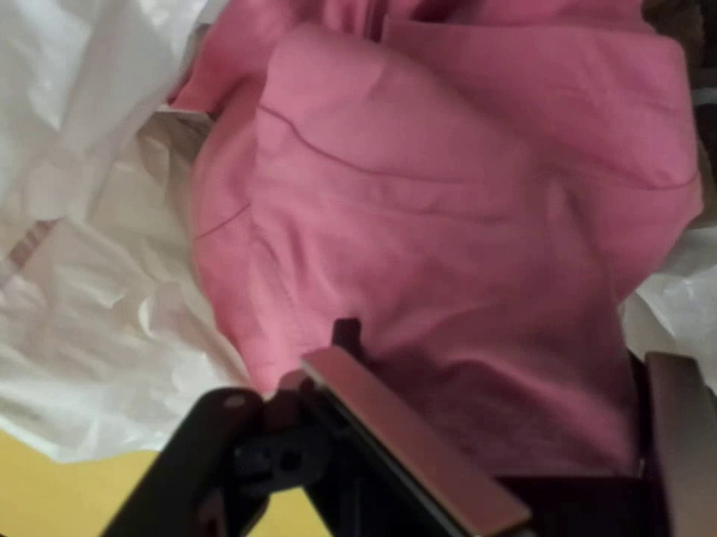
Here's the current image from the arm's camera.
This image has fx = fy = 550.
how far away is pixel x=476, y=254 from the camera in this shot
13.2 centimeters
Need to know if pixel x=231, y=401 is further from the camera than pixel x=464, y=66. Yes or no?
no
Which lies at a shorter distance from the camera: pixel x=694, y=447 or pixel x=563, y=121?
pixel x=694, y=447
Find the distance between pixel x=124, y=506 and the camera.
8.3 centimeters
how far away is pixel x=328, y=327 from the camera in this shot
14.7 centimeters
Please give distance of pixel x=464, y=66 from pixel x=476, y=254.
5.2 centimeters
